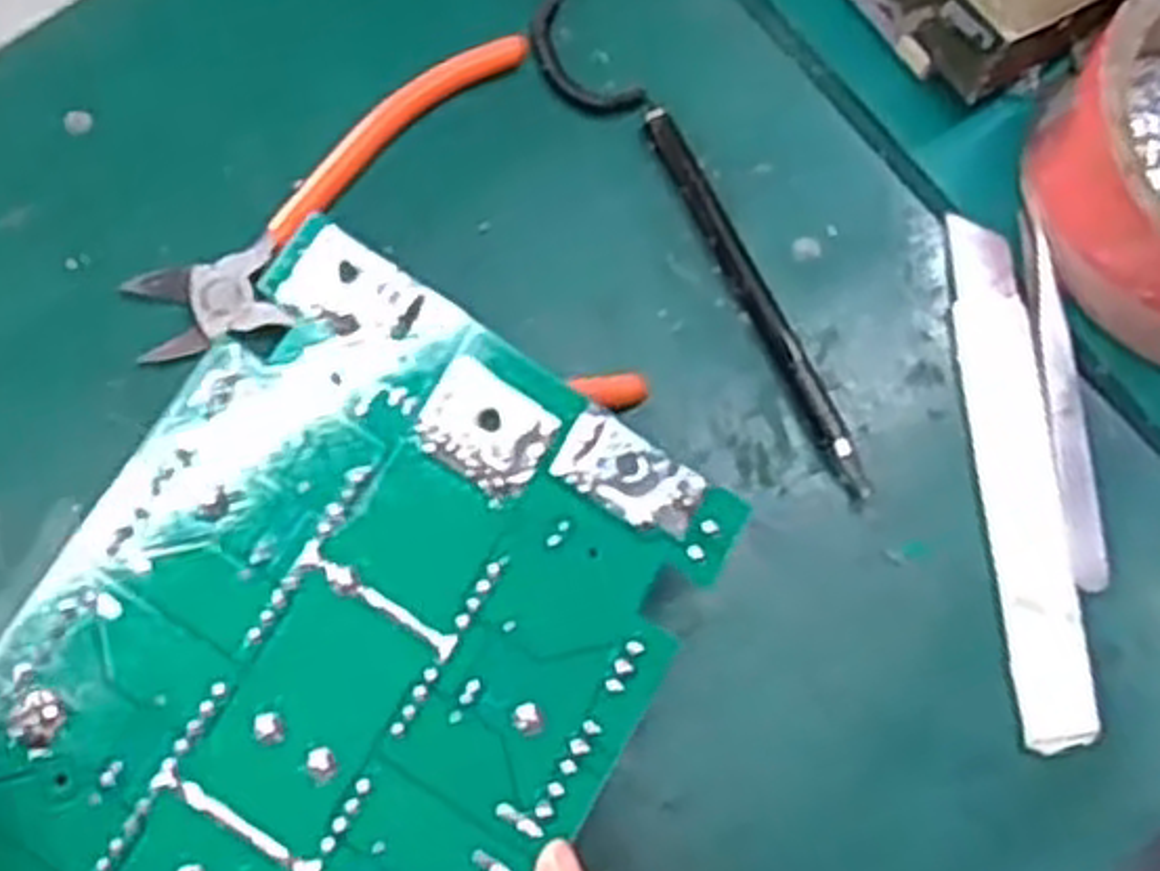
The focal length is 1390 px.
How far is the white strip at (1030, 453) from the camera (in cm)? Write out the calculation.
Edge pixels: (993, 233), (1081, 748)
Actual size across the line of sight ≈ 15.3 cm
Size in pixels = √((1081 − 993)² + (748 − 233)²) = 522 px
Depth = focal length × actual size ÷ size in pixels = 1390 × 15.3 ÷ 522 = 40.7 cm
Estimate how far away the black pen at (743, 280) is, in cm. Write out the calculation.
Edge pixels: (651, 108), (865, 498)
Actual size across the line of sight ≈ 13.6 cm
Size in pixels = √((865 − 651)² + (498 − 108)²) = 445 px
Depth = focal length × actual size ÷ size in pixels = 1390 × 13.6 ÷ 445 = 42.5 cm
